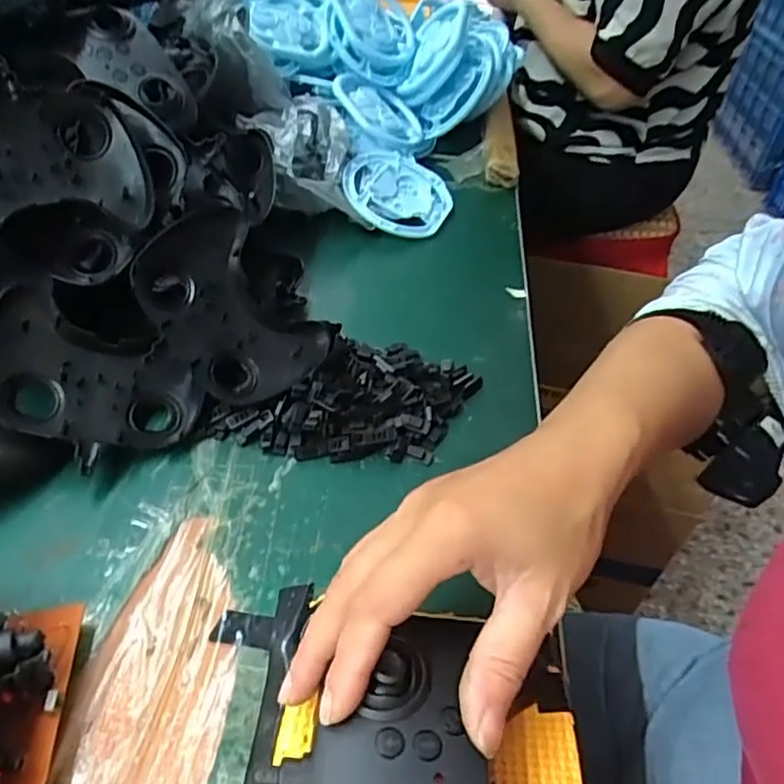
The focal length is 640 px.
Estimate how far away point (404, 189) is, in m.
0.584
